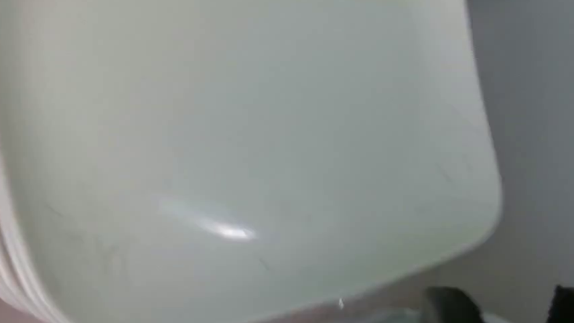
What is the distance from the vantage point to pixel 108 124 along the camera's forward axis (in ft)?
0.770

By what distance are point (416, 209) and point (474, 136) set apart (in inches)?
1.91

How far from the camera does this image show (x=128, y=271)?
219mm

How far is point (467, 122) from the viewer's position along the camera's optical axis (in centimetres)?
30.4

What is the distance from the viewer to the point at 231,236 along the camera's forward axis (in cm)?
25.1

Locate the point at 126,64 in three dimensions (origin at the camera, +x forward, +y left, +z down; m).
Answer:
(0.246, 0.065, -0.039)

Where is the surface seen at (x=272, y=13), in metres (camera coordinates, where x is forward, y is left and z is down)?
(0.284, 0.007, -0.069)

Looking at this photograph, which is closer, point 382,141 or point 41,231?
point 41,231

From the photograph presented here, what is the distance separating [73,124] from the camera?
0.221 m

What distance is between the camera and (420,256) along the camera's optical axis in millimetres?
275

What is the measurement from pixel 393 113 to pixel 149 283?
0.148 meters

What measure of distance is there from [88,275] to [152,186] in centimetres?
4.6

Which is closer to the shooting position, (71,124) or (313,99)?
(71,124)

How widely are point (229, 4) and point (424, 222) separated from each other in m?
0.135

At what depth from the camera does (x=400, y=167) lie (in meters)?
0.298

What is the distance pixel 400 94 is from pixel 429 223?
6.7 cm

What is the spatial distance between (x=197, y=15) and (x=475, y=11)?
0.237 m

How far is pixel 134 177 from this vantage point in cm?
23.4

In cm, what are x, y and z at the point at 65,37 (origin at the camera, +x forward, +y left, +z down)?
(23.2, 8.4, -4.7)

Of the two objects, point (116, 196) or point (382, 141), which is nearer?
point (116, 196)

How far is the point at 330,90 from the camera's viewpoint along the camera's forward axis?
0.963 feet
